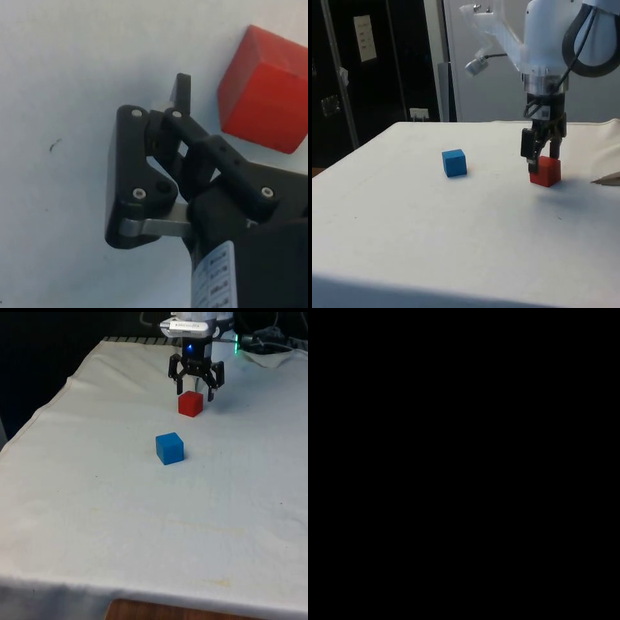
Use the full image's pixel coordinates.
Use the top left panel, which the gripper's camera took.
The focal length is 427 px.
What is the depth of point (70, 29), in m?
0.260
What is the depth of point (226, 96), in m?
0.259
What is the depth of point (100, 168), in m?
0.327
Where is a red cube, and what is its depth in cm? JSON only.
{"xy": [276, 90], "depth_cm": 23.0}
